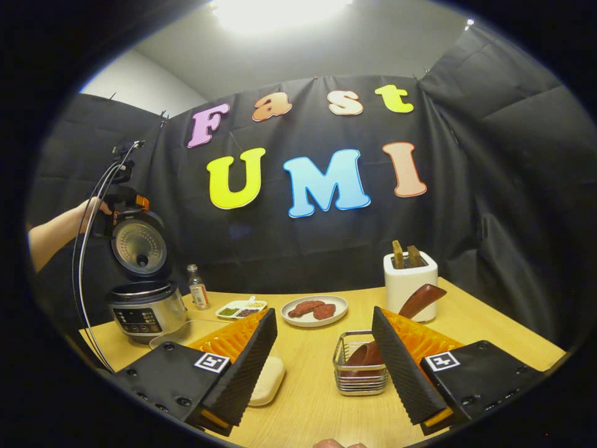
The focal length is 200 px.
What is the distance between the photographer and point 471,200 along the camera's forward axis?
67.3 cm

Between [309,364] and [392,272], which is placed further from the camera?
[392,272]

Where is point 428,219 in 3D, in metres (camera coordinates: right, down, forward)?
(0.594, -0.025, 0.779)

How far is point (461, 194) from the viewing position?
0.70 metres

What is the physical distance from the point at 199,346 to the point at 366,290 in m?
0.72

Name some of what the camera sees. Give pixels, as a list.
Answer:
- wire chopstick holder [360,373]

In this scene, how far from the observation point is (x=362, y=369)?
0.569 feet

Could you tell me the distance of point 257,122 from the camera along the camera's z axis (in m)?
0.94

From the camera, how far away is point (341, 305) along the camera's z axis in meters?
0.56

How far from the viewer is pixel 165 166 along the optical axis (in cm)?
98.6

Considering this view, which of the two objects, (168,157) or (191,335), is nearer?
(191,335)

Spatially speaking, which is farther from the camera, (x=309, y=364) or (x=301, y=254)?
(x=301, y=254)

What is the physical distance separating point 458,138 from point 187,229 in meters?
1.53

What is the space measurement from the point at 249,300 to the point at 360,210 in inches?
24.47

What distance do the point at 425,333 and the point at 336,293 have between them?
69.0 cm

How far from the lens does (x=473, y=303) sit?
1.119 feet

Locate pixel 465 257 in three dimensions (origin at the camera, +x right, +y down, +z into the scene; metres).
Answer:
(0.759, 0.176, 0.666)

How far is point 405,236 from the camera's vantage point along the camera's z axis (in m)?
0.79
